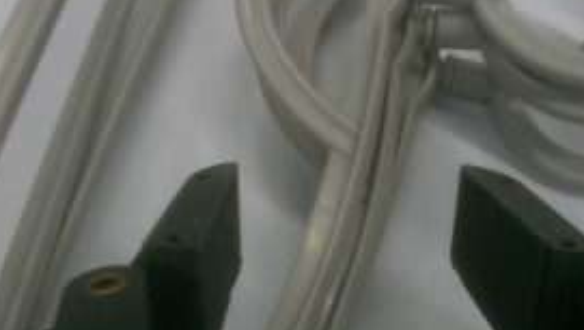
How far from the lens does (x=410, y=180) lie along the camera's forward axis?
0.518 feet

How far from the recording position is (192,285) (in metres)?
0.07

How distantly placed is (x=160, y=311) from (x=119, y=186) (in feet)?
0.33

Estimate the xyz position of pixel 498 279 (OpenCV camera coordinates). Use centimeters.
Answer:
(3.6, 2.0, 8.1)

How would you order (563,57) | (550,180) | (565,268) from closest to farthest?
(565,268)
(563,57)
(550,180)

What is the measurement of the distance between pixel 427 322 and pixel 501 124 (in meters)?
0.07

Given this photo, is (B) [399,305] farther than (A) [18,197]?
No

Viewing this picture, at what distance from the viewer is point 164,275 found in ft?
0.23

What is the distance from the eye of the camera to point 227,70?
0.593ft

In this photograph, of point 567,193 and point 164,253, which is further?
point 567,193

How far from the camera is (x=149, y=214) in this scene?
15.6 cm

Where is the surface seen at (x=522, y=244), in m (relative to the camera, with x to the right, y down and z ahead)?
(0.037, 0.013, 0.074)

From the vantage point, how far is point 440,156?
0.16 meters

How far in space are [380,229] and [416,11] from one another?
70mm

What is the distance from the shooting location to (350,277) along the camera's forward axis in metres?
0.14

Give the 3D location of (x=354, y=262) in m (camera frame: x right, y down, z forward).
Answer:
(0.018, 0.028, 0.136)

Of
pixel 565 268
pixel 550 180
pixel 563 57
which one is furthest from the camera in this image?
pixel 550 180

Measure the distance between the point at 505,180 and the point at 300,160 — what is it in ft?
0.27

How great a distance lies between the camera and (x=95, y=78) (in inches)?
7.03

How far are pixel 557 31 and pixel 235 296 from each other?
0.16 m

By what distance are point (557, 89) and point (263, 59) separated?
89 millimetres

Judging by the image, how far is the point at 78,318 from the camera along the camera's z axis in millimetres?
59

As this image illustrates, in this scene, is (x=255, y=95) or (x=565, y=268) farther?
(x=255, y=95)
